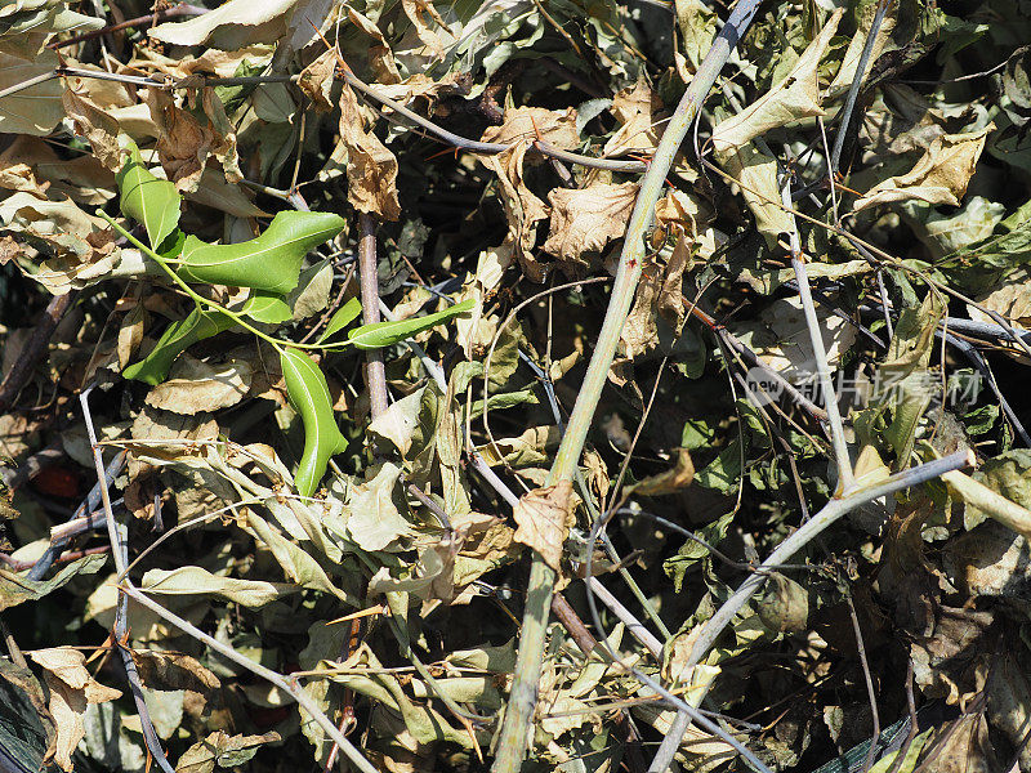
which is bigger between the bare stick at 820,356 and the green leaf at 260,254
the bare stick
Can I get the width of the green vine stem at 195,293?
roughly 0.003 metres
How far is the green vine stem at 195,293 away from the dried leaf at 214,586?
roughly 0.118 metres
